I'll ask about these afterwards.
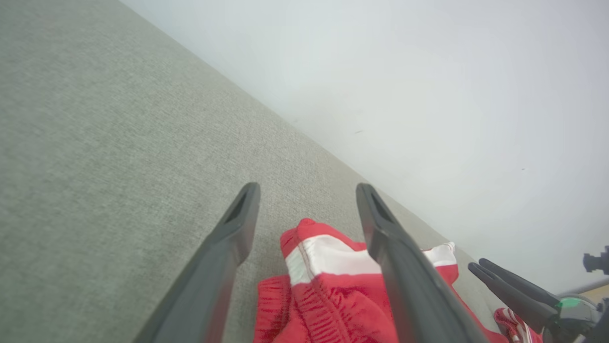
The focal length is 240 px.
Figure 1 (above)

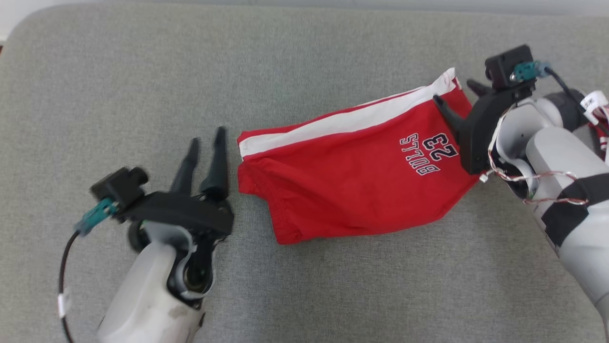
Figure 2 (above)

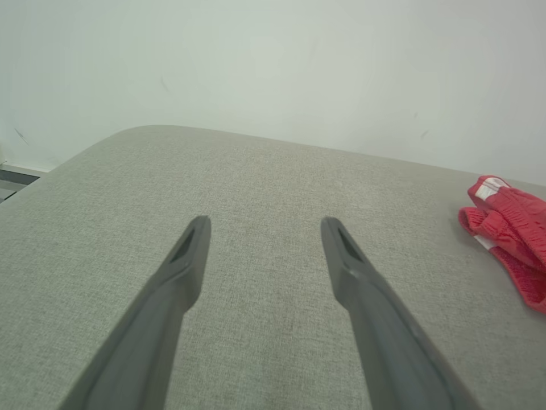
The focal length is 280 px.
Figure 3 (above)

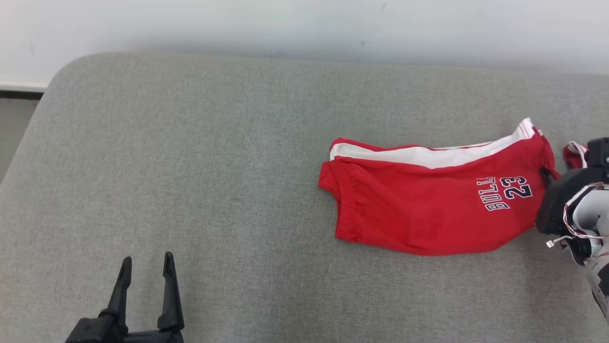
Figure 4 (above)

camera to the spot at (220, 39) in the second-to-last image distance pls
around 559 mm
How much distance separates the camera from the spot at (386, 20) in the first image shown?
around 408 mm
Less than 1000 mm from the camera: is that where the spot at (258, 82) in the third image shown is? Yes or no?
yes
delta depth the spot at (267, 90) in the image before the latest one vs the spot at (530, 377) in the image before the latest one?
around 425 mm
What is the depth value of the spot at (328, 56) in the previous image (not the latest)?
around 556 mm
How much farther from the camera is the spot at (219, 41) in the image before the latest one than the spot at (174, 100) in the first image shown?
358 mm
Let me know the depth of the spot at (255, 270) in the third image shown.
around 222 mm
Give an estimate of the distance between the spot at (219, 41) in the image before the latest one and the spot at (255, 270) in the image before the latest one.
around 522 mm
